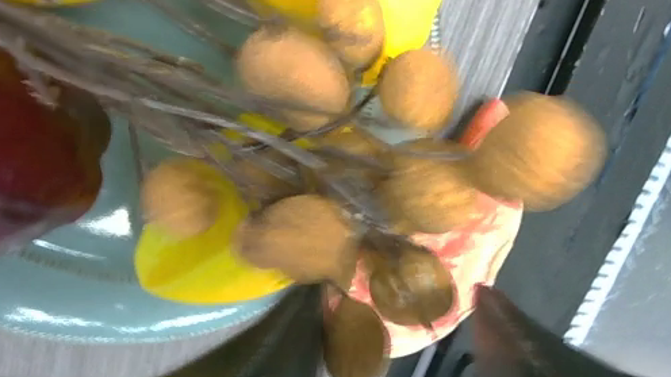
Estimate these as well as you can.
If you want to line up with the plate at (72, 292), is it a left or a right move?

left

Tell me how much farther the gripper must advance to line up with the plate at (72, 292).

3.0 centimetres

